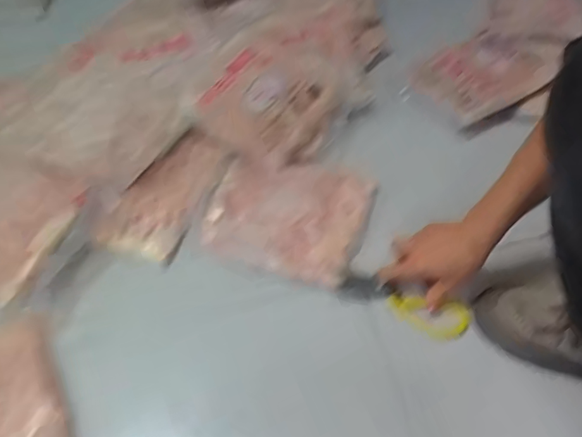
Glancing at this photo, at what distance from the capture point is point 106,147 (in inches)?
31.16

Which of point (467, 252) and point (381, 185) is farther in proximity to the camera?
point (381, 185)

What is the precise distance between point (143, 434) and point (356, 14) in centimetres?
114.5

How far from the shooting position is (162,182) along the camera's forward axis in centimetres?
81.1

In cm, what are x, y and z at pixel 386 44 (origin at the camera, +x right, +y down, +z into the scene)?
(22.8, -41.4, 114.4)

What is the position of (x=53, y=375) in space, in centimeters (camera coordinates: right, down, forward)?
(-30.4, 20.1, 61.6)

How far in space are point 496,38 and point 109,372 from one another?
1.023m

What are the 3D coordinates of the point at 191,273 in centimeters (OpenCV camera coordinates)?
(-14.5, 8.1, 70.2)

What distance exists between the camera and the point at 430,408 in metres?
0.627

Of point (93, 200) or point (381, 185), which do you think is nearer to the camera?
point (93, 200)

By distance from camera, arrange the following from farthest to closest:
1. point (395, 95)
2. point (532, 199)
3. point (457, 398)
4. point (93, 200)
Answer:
point (395, 95) > point (93, 200) > point (457, 398) > point (532, 199)

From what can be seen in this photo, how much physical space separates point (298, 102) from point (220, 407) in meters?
0.533

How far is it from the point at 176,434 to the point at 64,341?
194 mm

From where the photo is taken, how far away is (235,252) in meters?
0.720

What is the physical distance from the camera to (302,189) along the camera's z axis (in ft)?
2.589

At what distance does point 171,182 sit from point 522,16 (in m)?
0.908

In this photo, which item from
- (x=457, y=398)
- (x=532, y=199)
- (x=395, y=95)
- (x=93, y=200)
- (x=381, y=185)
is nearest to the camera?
(x=532, y=199)

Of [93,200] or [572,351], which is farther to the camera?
[93,200]

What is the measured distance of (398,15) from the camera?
114.3cm

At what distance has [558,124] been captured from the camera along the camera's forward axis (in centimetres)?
34.6

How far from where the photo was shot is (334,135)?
873mm

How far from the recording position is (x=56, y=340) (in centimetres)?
63.5

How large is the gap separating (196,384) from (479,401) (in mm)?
370
